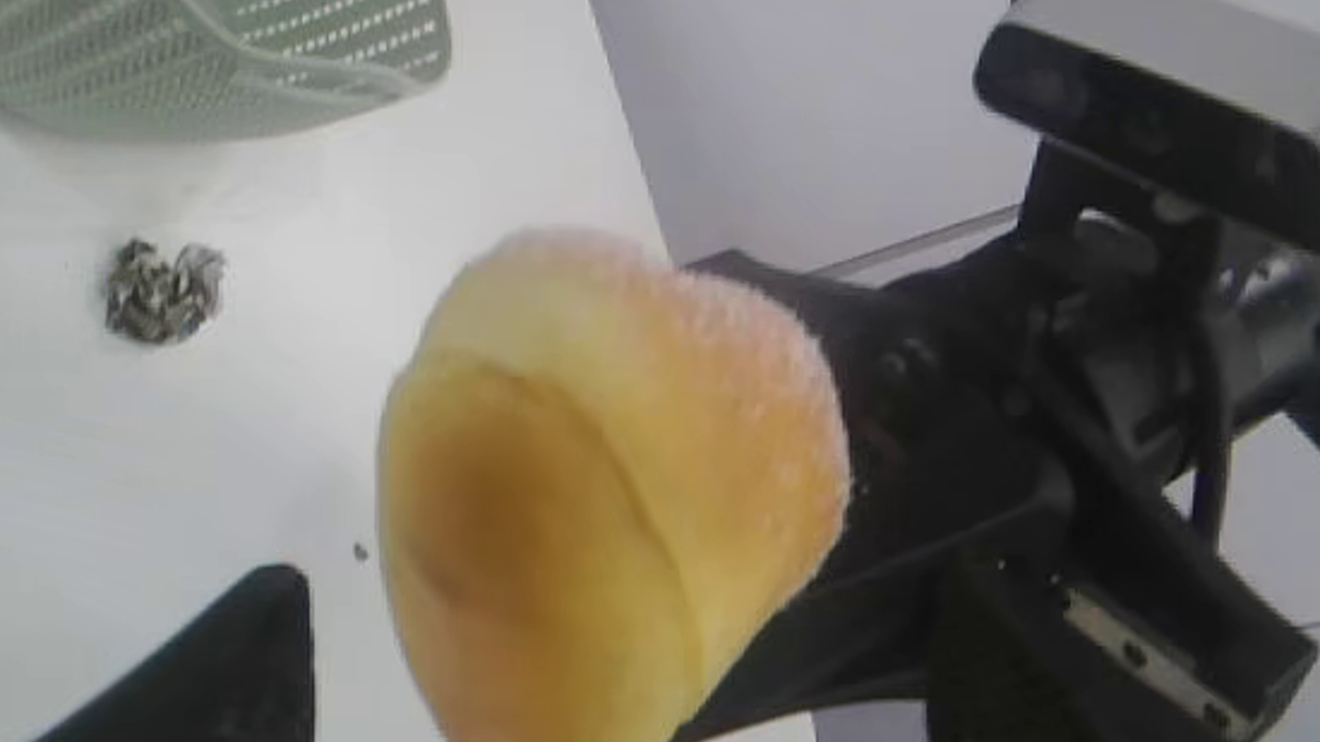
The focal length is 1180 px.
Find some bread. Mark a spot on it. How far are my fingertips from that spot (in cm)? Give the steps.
Where the fingertips would meet: pixel (626, 648), depth ≈ 12.0 cm
Bread: pixel (615, 447), depth ≈ 13.5 cm
Forward = object depth - fingertip depth = 13.5 - 12.0 = 1.5 cm
Right of the fingertips ≈ -0.1 cm
Down from the fingertips ≈ -1.9 cm
Straight-line distance = sqrt(forward^2 + right^2 + down^2) = sqrt(1.5^2 + (-0.1)^2 + (-1.9)^2) = 2.4 cm
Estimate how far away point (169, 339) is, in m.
0.384
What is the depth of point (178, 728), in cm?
8.7
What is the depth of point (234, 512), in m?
0.397
